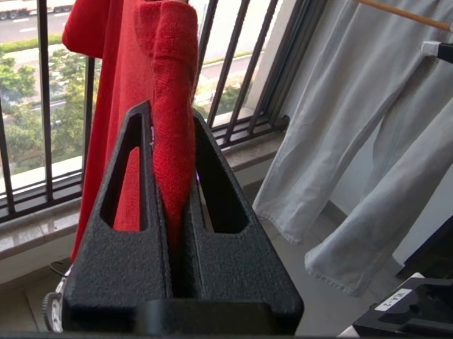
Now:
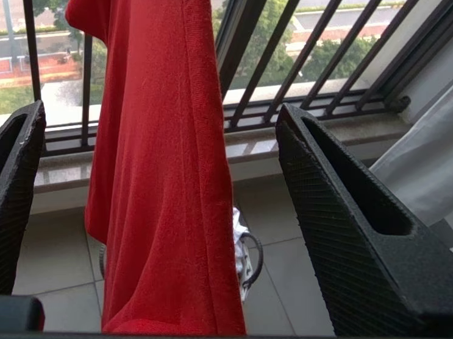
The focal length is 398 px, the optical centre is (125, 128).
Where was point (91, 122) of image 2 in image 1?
[14, 190]
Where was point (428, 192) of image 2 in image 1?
[309, 184]
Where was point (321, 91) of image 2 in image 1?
[215, 124]
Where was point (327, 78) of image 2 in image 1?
[216, 113]
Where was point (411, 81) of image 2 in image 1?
[284, 102]
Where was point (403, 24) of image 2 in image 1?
[262, 59]
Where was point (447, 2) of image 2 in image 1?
[288, 36]
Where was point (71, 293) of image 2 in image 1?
out of view
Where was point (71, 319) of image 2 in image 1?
out of view
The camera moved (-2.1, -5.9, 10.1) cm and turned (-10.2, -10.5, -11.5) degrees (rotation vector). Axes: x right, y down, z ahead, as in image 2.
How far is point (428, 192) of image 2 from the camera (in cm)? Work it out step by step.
In image 1: (309, 184)
Lens distortion: too large to triangulate
Estimated depth ≈ 89.1 cm
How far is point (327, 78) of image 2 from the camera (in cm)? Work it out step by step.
In image 1: (216, 113)
Lens distortion: small
Without the rotation = (216, 113) rotated by (10.2, 10.5, 11.5) degrees = (308, 66)
Parallax in x = 308 − 327 = -19 px
Pixels from centre = 308 − 125 = 183 px
Depth = (focal length × move right − pixels from centre × move ahead) ÷ parallax = (398 × (-2.1) − 183 × 10.1) ÷ (-19) = (-835.8 − 1848.3) ÷ (-19) = -2684.1 ÷ (-19) = 141.3 cm
